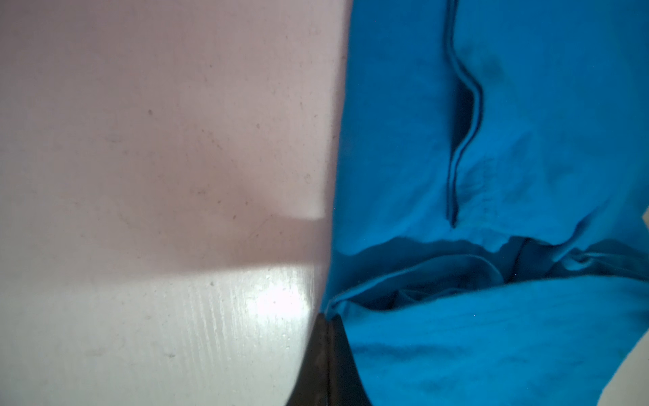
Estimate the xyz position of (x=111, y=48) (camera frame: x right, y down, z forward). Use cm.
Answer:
(-7.6, -5.0, 8.0)

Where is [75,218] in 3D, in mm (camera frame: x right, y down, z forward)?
(-98, 7, 89)

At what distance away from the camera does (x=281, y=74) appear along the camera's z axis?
0.093 metres

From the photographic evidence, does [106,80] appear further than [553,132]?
No

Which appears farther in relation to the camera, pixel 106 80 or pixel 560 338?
pixel 560 338

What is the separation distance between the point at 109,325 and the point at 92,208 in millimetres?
50

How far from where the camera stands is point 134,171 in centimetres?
9.0

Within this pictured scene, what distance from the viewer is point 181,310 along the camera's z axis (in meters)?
0.107

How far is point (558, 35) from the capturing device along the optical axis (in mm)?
98

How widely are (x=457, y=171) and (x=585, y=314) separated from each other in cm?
13.1

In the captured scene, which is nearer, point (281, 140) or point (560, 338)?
point (281, 140)

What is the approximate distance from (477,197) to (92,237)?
16.3cm

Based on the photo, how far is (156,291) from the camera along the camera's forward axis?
0.102m

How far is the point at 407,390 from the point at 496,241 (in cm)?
8.8

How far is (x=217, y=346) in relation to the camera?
0.115 meters

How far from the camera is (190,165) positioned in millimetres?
94

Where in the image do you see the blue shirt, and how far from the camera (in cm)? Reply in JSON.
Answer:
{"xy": [492, 140], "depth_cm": 9.3}

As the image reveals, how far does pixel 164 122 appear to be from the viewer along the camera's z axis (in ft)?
0.290
